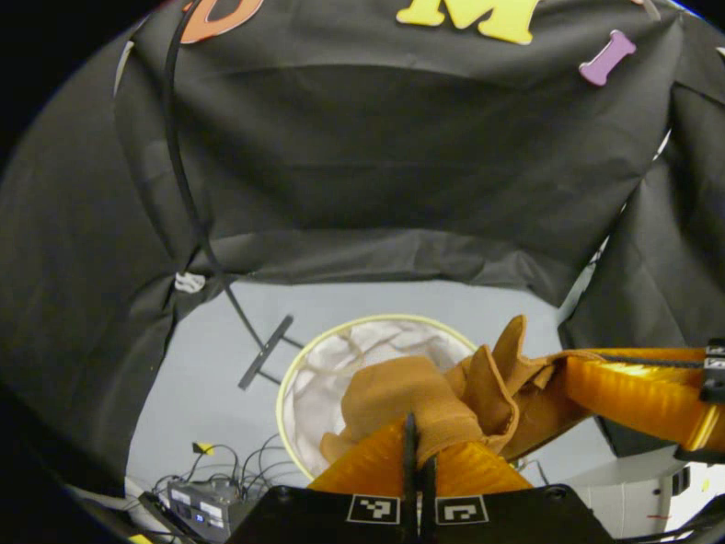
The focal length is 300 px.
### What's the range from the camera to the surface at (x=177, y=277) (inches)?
The surface at (x=177, y=277) sits about 38.6in away.

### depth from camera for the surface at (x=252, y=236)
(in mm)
Looks like 954mm.

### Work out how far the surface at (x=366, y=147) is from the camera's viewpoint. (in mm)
The depth is 670mm.

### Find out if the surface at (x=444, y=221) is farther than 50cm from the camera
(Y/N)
Y.

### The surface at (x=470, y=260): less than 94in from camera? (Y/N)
Y.

